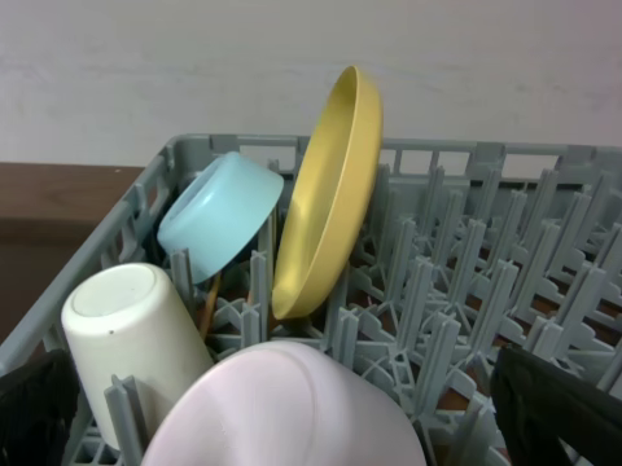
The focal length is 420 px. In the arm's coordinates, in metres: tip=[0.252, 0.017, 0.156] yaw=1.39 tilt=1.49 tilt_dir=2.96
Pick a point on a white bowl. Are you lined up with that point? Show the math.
White bowl: pixel (293, 401)
Where the gripper would land, going straight down: below the image
Offset right in the image ≈ 0.006 m
Offset up in the image ≈ 0.039 m
Image right, in the arm's axes = (cos(yaw), sin(yaw)) = (cos(1.39), sin(1.39)) = (0.180, 0.984)
Image up, in the arm's axes = (-sin(yaw), cos(yaw)) = (-0.984, 0.180)
Move = offset right × image right + offset up × image up = 0.006 × (0.180, 0.984) + 0.039 × (-0.984, 0.180) = (-0.037, 0.013) m
Goal = tip + move = (0.252, 0.017) + (-0.037, 0.013) = (0.215, 0.030) m
Length of the move = √((-0.037)² + 0.013²) = 0.039 m
Lined up (within 0.02 m)? 0.039 ≥ 0.02, so no
